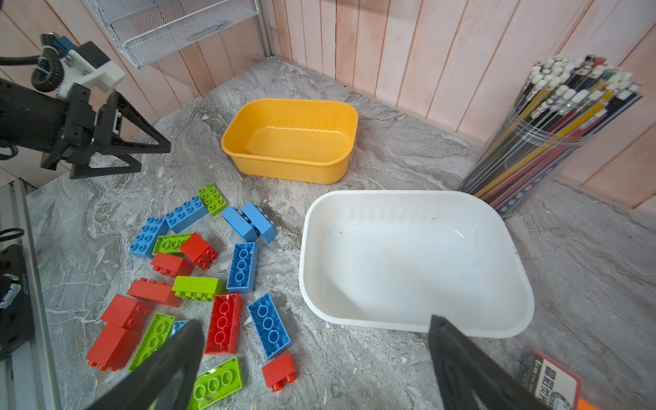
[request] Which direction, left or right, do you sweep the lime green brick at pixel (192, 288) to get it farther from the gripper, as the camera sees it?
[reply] Left
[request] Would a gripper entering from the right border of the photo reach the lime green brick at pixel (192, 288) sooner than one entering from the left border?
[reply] No
